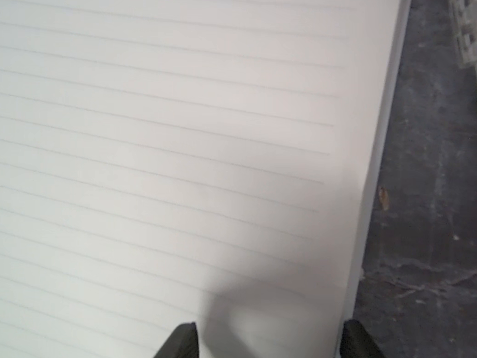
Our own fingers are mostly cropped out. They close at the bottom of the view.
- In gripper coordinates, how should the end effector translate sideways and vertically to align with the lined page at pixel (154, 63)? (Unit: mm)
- You'd move 42 millimetres left and 71 millimetres up.
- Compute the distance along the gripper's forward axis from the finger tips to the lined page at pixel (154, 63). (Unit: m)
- The lined page at pixel (154, 63): 0.053 metres.
